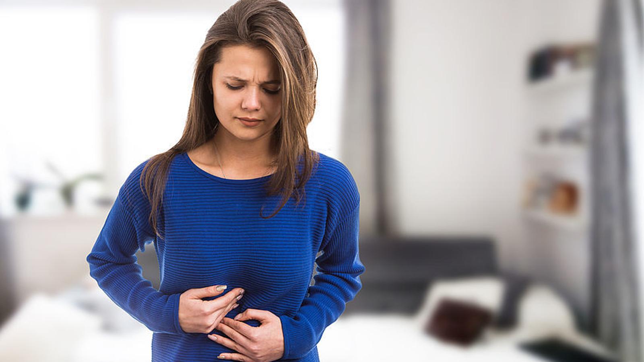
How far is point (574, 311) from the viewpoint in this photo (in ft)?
6.45

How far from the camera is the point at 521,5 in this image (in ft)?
6.88

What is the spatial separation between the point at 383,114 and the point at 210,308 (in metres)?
1.53

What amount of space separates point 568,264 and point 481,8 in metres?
1.09

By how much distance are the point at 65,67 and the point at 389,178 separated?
51.7 inches

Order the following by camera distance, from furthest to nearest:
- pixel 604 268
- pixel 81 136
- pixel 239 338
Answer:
pixel 81 136
pixel 604 268
pixel 239 338

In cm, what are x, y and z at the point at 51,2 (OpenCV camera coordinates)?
(-101, -67, 190)

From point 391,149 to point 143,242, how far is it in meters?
1.50

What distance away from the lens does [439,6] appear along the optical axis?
6.70 ft

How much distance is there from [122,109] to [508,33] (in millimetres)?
1579

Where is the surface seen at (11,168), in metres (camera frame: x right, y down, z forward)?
(-1.18, -0.05, 1.93)

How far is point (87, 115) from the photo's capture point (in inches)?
75.9

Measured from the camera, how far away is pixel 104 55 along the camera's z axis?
1896 millimetres

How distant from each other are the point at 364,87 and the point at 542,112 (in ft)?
2.41

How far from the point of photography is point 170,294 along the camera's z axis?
65cm

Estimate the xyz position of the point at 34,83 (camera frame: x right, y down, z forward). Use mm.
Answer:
(-1075, -366, 1904)

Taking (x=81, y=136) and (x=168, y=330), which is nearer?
(x=168, y=330)

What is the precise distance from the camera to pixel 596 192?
1643 mm

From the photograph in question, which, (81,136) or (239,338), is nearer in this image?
(239,338)

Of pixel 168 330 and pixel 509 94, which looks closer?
pixel 168 330

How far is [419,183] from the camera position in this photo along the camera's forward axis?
6.95ft

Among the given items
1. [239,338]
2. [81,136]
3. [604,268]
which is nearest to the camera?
[239,338]

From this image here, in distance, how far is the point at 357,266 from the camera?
0.70 metres
